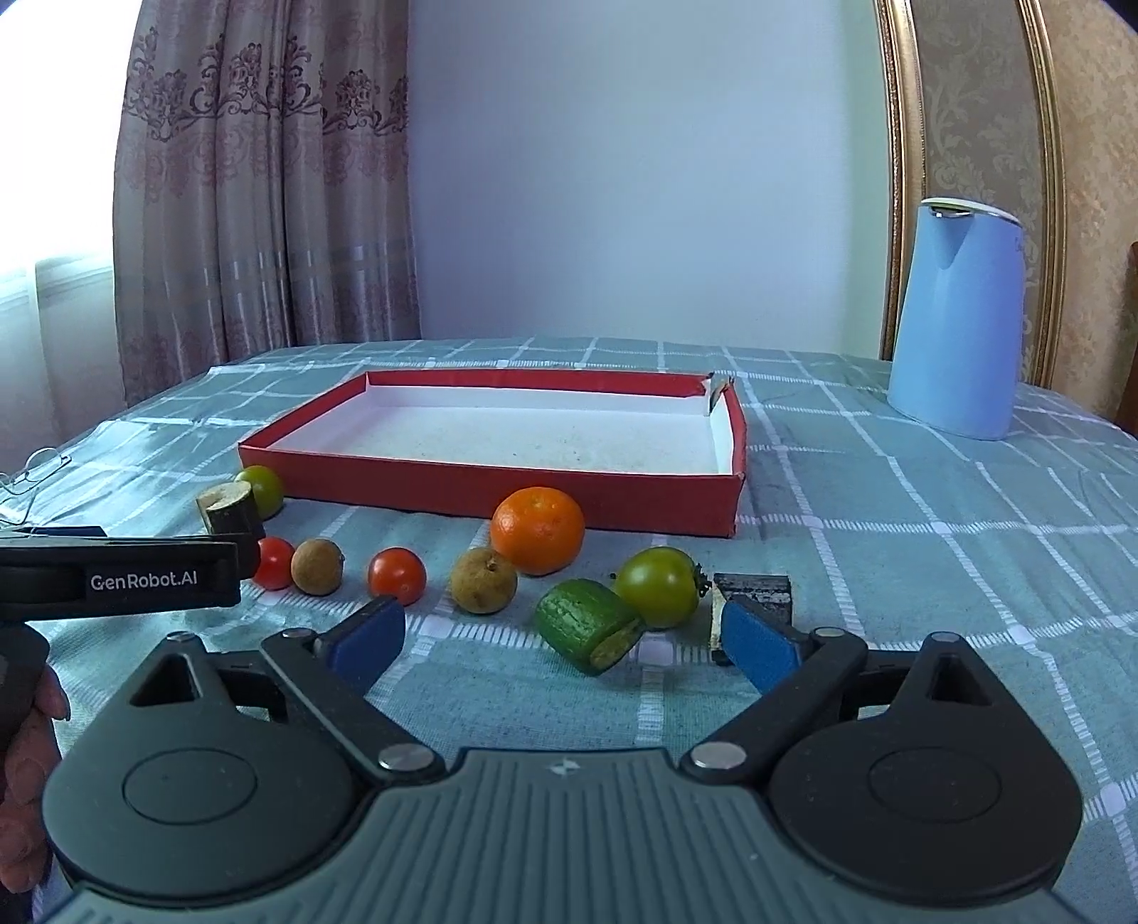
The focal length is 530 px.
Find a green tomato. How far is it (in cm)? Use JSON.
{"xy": [661, 582], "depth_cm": 20.2}
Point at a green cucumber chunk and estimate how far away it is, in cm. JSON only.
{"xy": [582, 620], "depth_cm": 17.9}
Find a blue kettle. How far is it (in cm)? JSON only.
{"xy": [958, 351], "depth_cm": 39.7}
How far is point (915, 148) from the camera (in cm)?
70.7
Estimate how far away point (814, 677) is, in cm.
7.3
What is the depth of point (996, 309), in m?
0.362
